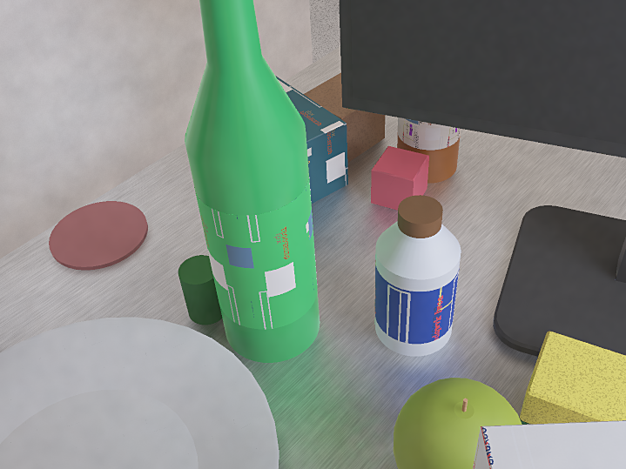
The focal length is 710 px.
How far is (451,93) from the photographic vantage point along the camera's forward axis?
50.5cm

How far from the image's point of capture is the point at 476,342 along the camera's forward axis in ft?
1.79

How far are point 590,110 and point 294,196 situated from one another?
0.21 metres

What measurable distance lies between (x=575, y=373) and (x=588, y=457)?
0.22 m

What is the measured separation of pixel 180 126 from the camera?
0.95 meters

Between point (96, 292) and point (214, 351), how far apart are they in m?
0.14

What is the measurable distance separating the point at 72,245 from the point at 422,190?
1.075ft

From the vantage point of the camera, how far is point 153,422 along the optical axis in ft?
1.65

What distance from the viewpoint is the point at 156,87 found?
88.9cm

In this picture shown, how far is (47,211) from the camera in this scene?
2.762ft

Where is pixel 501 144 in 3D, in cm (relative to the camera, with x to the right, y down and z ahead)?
(19.5, -9.3, 72.9)

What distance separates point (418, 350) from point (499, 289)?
0.324ft

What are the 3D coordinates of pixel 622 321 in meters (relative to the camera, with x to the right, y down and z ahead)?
(0.235, 0.066, 0.539)

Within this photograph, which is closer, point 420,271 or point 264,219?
point 264,219

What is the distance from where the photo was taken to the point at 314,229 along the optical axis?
0.65 metres

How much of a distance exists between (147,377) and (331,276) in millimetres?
174

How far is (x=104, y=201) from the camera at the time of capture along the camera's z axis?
0.69m

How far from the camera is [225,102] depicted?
0.40 meters

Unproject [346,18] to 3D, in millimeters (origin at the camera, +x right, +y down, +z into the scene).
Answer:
(24, -153, 498)
